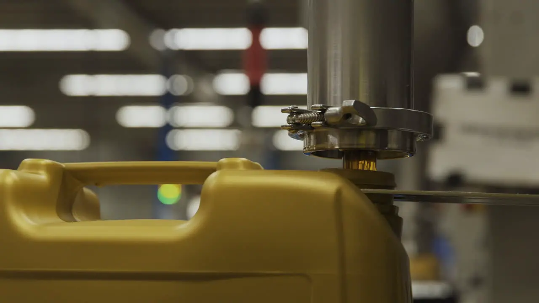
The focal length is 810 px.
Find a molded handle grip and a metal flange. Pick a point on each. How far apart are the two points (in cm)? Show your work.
Molded handle grip: at (141, 172), depth ≈ 61.1 cm
Metal flange: at (358, 129), depth ≈ 52.2 cm
Difference in the image plane ≈ 15.6 cm
Depth difference = 61.1 − 52.2 = 8.9 cm
Distance = √(difference in the image plane² + depth difference²) = √(15.6² + 8.9²) = 18.0 cm
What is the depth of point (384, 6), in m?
0.53
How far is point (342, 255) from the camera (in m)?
0.49
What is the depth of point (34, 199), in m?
0.56
